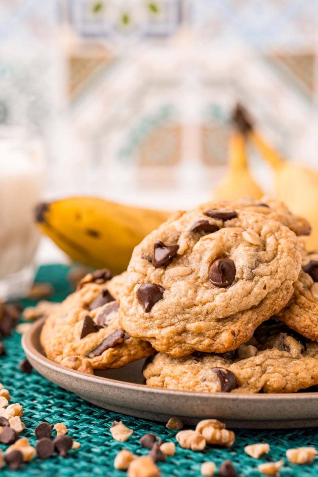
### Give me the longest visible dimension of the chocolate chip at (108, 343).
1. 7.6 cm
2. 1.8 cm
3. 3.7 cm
2

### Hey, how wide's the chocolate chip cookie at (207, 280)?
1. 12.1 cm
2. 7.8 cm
2

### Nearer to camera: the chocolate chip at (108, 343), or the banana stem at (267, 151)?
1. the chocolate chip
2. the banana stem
1

